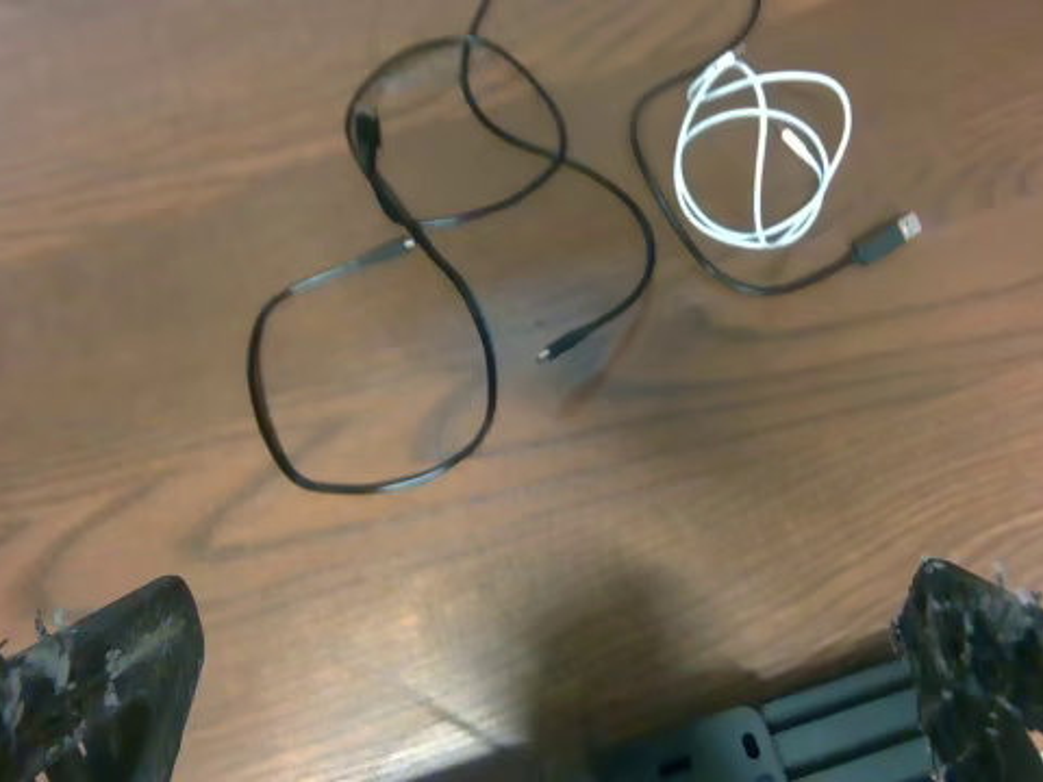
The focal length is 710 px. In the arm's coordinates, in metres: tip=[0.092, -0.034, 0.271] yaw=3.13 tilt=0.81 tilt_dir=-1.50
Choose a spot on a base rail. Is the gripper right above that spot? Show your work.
Base rail: pixel (802, 728)
Going straight down, the gripper lands at: (580, 662)
Offset right in the picture ≈ 0.102 m
Offset up in the picture ≈ -0.028 m
Picture right, in the arm's axes = (cos(yaw), sin(yaw)) = (cos(3.13), sin(3.13)) = (-1.000, 0.012)
Picture up, in the arm's axes = (-sin(yaw), cos(yaw)) = (-0.012, -1.000)
Move = offset right × picture right + offset up × picture up = 0.102 × (-1.000, 0.012) + (-0.028) × (-0.012, -1.000) = (-0.102, 0.029) m
New position = tip + move = (0.092, -0.034) + (-0.102, 0.029) = (-0.010, -0.005) m
Length of the move = √((-0.102)² + 0.029²) = 0.106 m
Lined up (within 0.02 m)? 0.106 ≥ 0.02, so no
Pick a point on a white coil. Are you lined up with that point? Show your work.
White coil: pixel (768, 150)
Going straight down, the gripper lands at: (580, 662)
Offset right in the picture ≈ 0.121 m
Offset up in the picture ≈ 0.298 m
Picture right, in the arm's axes = (cos(yaw), sin(yaw)) = (cos(3.13), sin(3.13)) = (-1.000, 0.012)
Picture up, in the arm's axes = (-sin(yaw), cos(yaw)) = (-0.012, -1.000)
Move = offset right × picture right + offset up × picture up = 0.121 × (-1.000, 0.012) + 0.298 × (-0.012, -1.000) = (-0.125, -0.297) m
New position = tip + move = (0.092, -0.034) + (-0.125, -0.297) = (-0.033, -0.331) m
Length of the move = √((-0.125)² + (-0.297)²) = 0.322 m
Lined up (within 0.02 m)? 0.322 ≥ 0.02, so no
